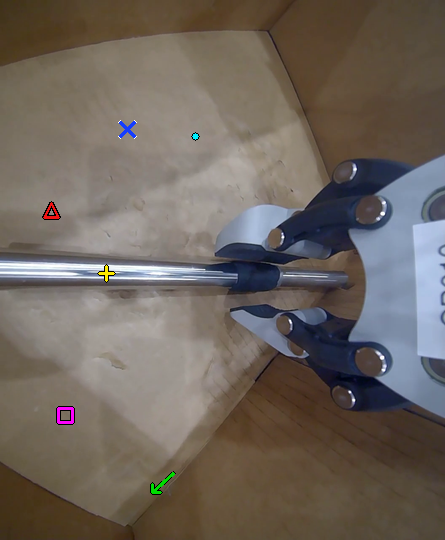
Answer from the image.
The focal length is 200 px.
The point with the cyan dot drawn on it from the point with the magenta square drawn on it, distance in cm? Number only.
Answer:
16.5
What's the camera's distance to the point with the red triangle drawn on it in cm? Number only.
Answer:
8.6
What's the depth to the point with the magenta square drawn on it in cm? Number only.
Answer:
8.8
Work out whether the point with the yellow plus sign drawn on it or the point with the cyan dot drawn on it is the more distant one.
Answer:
point with the cyan dot drawn on it
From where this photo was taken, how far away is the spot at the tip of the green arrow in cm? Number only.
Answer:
10.7
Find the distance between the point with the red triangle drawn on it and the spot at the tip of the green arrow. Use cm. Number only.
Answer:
15.9
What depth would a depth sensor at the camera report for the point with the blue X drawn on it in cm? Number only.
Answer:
10.2
